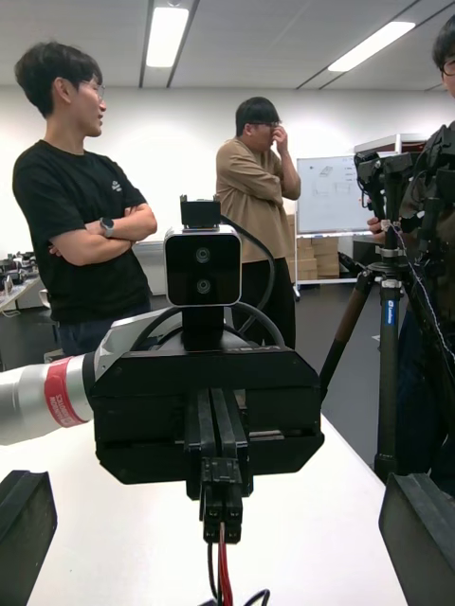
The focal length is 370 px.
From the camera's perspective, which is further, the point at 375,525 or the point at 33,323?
the point at 33,323

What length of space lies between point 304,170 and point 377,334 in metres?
2.148

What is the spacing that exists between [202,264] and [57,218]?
0.963m

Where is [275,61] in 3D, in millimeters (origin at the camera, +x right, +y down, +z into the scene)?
(589, -2699, 4092)

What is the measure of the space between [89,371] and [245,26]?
4.011 meters

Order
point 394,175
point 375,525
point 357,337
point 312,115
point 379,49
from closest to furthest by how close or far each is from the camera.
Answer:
point 375,525
point 394,175
point 357,337
point 379,49
point 312,115

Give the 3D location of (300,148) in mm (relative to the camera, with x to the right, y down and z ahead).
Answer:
(1028, -2067, 4912)

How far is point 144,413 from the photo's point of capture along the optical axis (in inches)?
7.36

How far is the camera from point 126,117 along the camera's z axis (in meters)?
4.442

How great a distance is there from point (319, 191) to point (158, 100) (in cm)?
223.7

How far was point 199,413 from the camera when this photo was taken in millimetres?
160

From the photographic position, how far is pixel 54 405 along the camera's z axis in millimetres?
357

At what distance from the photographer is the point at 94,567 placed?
0.497 m

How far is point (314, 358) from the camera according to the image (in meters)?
2.945

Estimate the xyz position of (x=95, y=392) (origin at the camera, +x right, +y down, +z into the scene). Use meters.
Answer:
(-0.063, 0.044, 0.183)

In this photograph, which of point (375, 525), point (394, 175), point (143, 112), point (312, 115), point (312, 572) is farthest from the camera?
point (312, 115)

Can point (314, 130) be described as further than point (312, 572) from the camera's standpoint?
Yes

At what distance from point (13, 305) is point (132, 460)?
4981 mm

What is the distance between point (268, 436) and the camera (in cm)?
19.7

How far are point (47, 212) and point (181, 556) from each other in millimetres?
902

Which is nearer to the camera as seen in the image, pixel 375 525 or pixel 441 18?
pixel 375 525

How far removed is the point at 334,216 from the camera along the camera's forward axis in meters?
4.510

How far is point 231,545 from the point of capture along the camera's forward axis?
517 millimetres
